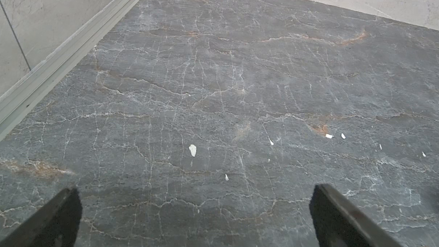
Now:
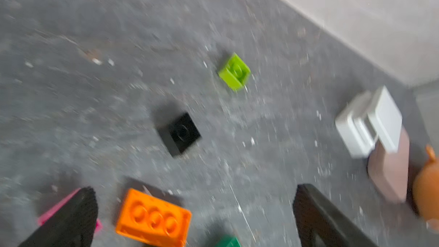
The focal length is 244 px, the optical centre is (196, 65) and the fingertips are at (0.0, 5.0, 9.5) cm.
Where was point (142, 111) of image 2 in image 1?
[408, 194]
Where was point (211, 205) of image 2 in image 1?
out of view
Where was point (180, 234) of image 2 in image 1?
out of view
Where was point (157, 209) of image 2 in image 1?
out of view
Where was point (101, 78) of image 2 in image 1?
[342, 154]
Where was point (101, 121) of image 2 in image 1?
[369, 208]
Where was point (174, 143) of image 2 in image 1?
out of view
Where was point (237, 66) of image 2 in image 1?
out of view
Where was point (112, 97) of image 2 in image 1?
[365, 176]
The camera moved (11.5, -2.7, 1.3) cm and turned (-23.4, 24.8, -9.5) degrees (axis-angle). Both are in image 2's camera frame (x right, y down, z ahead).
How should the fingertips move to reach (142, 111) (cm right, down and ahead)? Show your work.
In image 1: (408, 194)
Lens distortion: small
With the camera's turn undone = (408, 194) rotated by (23.4, -24.8, 9.5) degrees = (245, 86)
Parallax in x = 245 - 142 = 103 px
Pixels from centre = 245 - 196 = 49 px
Depth = (focal length * move right - pixels from centre * move ahead) / parallax = (244 * 11.5 - 49 * 1.3) / 103 = (2806 - 63.7) / 103 = 2742.3 / 103 = 26.6 cm
Right of the camera ≈ -6.0 cm
Down from the camera ≈ 4.7 cm
From the fingertips = (right, down, depth) - fingertips = (-6.0, 4.7, 26.6) - (0.0, 5.0, 9.5) = (-6.0, -0.3, 17.1) cm
Between the fingers? no
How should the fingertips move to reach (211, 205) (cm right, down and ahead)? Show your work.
In image 1: out of view, so can't triangulate
Depth ≈ 26.0 cm
Right of the camera ≈ 1.6 cm
Down from the camera ≈ 14.0 cm
From the fingertips = (right, down, depth) - fingertips = (1.6, 14.0, 26.0) - (0.0, 5.0, 9.5) = (1.6, 9.0, 16.5) cm
Between the fingers? no
